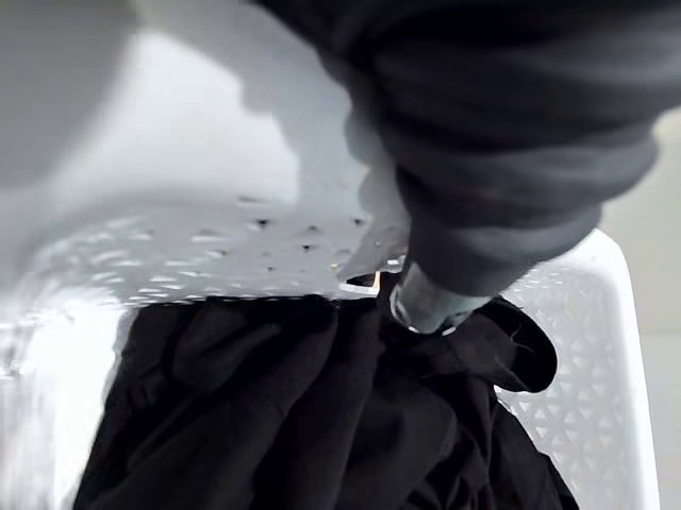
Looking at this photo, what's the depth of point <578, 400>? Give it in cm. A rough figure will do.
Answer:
Looks like 19 cm.
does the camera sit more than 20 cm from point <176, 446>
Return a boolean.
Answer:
false
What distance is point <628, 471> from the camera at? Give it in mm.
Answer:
I'd say 175 mm.
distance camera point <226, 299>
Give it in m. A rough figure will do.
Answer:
I'd estimate 0.17 m.
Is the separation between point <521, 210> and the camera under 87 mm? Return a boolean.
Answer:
true
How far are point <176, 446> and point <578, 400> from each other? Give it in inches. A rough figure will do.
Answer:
Somewhere around 9 in.
